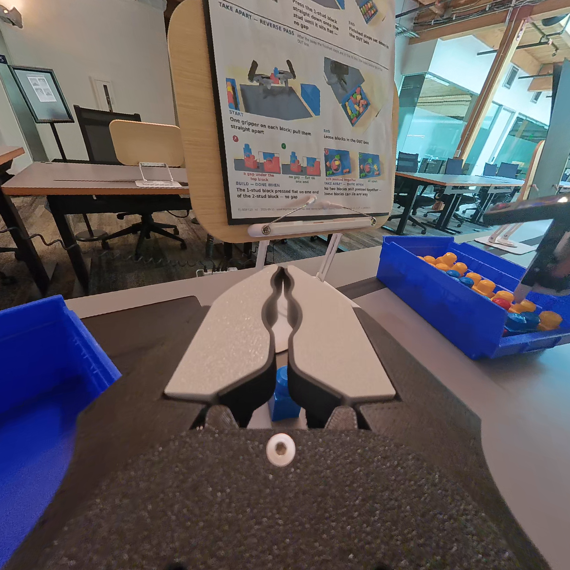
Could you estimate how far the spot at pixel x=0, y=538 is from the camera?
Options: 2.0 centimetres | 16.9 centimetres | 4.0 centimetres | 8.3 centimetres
16.9 centimetres
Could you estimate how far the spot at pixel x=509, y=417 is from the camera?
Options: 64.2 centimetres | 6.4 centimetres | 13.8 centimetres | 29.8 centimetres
29.8 centimetres
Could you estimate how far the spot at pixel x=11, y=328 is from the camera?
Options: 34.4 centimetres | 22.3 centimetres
22.3 centimetres
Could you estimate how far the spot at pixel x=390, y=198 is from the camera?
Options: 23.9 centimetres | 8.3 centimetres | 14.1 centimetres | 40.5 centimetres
40.5 centimetres
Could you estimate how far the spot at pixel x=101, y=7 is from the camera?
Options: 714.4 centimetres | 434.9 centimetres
434.9 centimetres
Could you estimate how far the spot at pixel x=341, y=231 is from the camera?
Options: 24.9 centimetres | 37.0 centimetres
37.0 centimetres
